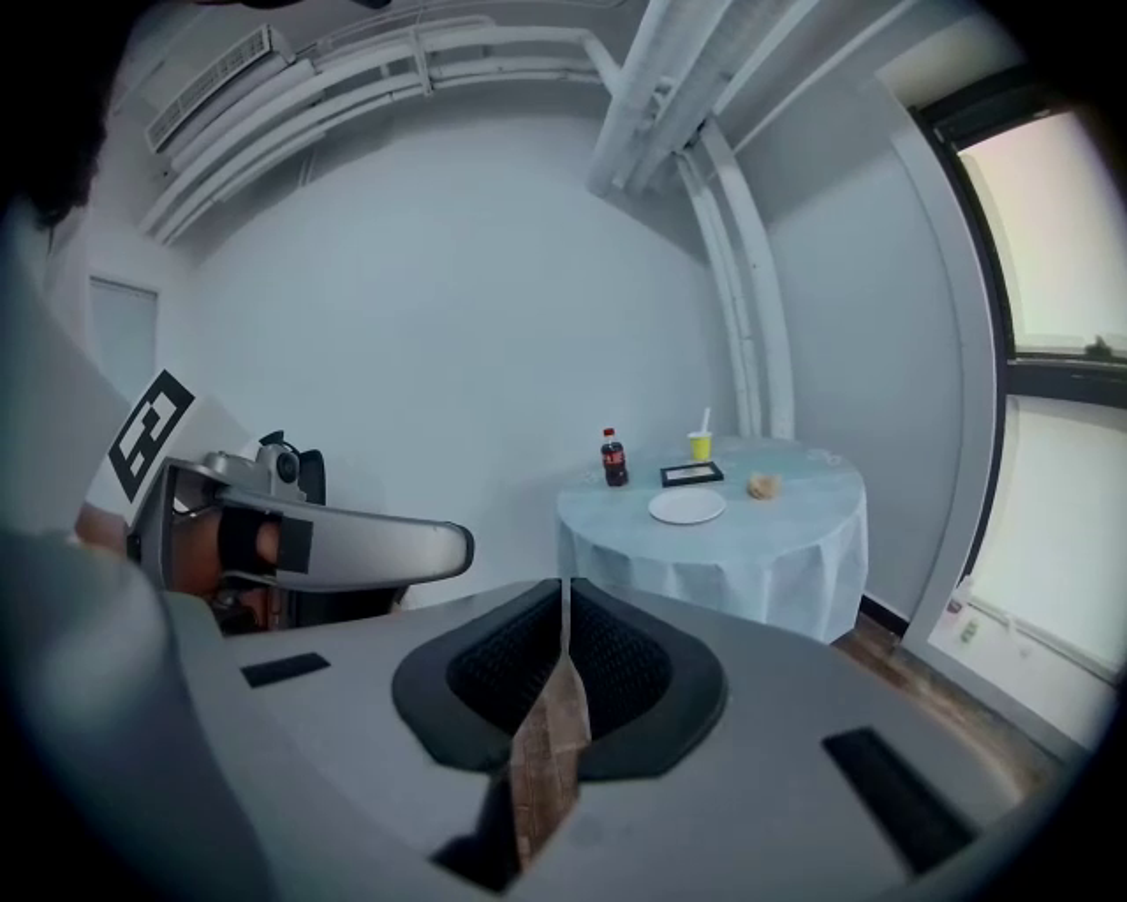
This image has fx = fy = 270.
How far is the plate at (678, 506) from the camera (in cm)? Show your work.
Actual size ≈ 15.4 cm
Edges: (648, 506), (724, 506)
Size in the image = 724 - 648 = 76 px
Distance from the camera = focal length × actual size / size in the image = 270 × 15.4 / 76 = 54.7 cm
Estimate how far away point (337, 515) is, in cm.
7.7
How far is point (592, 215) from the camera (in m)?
1.023
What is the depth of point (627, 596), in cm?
8.9
